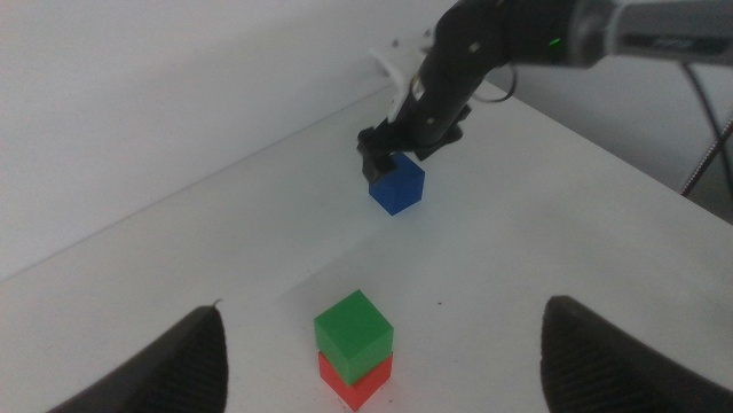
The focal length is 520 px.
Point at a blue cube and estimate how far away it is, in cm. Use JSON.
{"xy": [395, 191], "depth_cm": 62.2}
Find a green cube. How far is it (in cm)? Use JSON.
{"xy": [355, 332], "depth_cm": 43.1}
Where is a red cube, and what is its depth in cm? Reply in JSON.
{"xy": [355, 395], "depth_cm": 47.2}
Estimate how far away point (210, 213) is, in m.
0.663
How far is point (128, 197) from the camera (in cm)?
64.5
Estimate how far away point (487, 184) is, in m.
0.684
